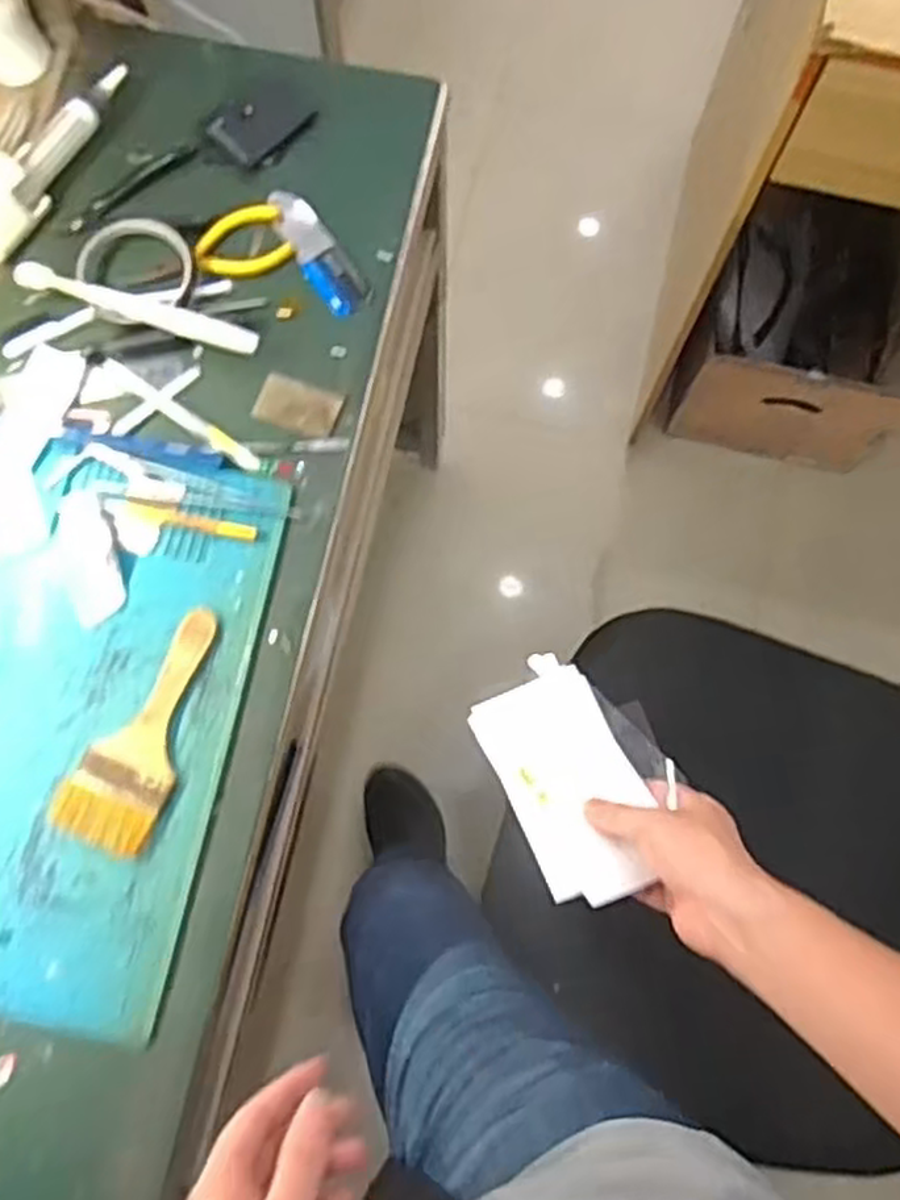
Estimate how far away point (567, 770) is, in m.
0.617
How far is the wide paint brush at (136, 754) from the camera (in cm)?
62.6
